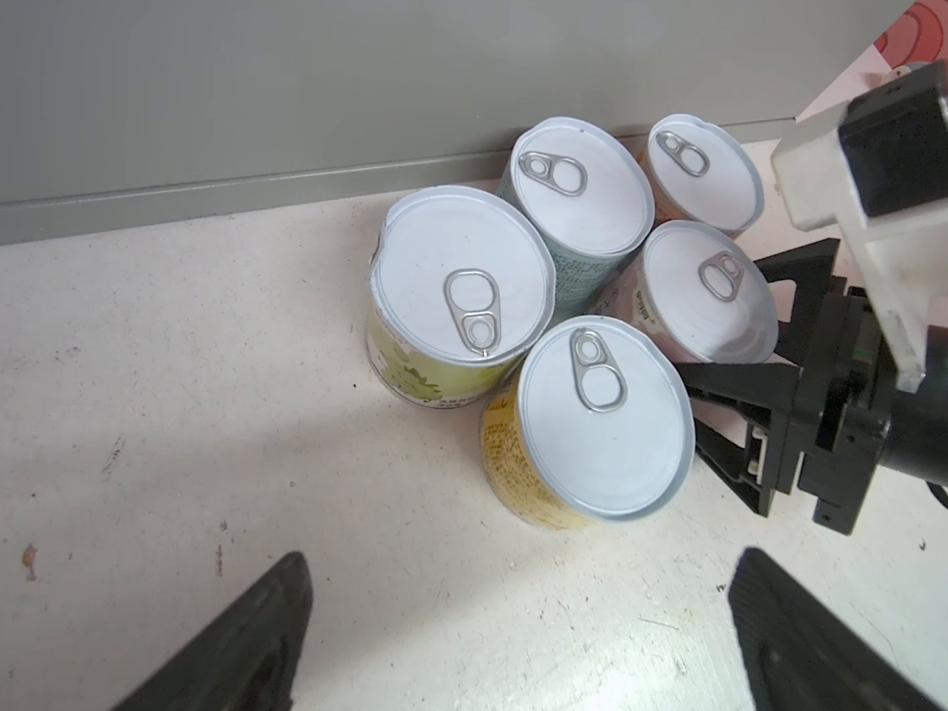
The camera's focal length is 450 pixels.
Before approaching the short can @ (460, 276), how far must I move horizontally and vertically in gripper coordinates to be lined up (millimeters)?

left: 22 mm / up: 23 mm

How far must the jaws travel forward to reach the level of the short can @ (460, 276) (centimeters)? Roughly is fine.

11 cm

